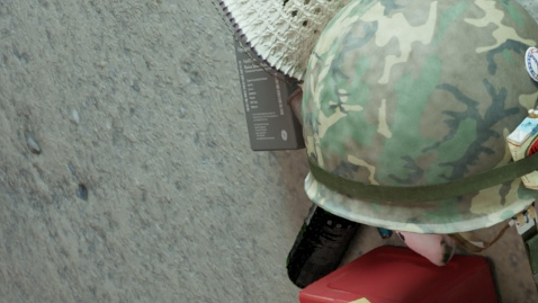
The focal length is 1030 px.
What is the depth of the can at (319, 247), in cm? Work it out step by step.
Edges: (337, 215), (300, 288)
True size: about 8.4 cm
Size in pixels = sqrt((337 - 300)^2 + (288 - 215)^2) = 82 px
Distance from the camera = focal length * true size / size in pixels = 1030 * 8.4 / 82 = 105.5 cm
